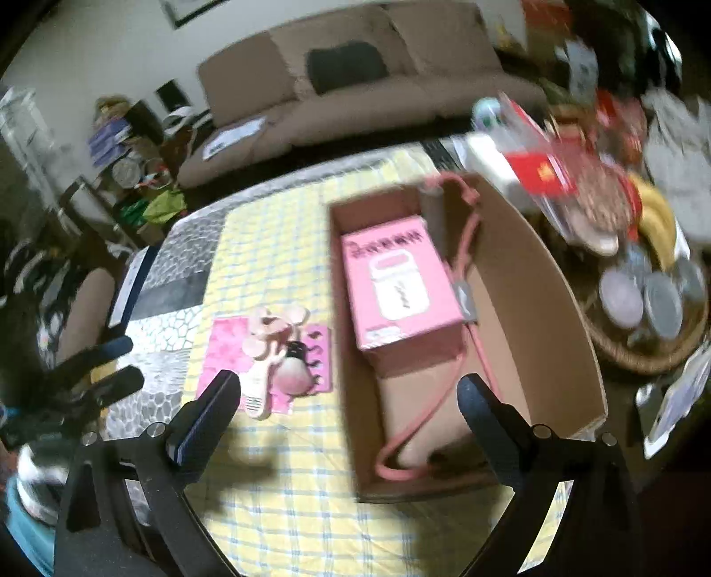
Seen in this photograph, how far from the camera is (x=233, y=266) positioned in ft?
1.698

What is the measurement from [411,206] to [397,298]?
0.122 metres

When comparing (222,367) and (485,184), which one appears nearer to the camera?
(485,184)

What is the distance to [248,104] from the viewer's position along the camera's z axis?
1239 millimetres

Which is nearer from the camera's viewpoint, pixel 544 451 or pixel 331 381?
pixel 544 451

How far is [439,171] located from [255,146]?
849 mm

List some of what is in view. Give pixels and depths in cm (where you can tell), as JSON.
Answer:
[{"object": "woven basket", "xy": [644, 337]}, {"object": "pink toe separator", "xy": [317, 355], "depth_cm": 35.3}, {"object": "pink strap", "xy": [463, 248], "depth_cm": 32.6}, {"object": "pink carton", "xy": [396, 275], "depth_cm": 27.6}]

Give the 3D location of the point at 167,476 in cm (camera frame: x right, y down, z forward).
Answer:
(-4.9, 4.9, 5.0)

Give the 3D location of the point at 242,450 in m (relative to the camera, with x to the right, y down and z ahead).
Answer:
(-0.144, 0.211, 0.310)

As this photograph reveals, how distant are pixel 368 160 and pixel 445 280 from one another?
47.7cm

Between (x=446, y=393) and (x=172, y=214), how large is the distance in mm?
1591

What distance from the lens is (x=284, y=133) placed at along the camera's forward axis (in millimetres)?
976

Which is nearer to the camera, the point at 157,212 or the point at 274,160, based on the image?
the point at 274,160

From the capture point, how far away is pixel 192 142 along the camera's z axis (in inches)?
44.87

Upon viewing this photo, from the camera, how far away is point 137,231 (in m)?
1.387

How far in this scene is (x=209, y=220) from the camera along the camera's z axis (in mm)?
663

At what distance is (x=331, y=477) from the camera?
0.269 m

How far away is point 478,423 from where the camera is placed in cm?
8.5
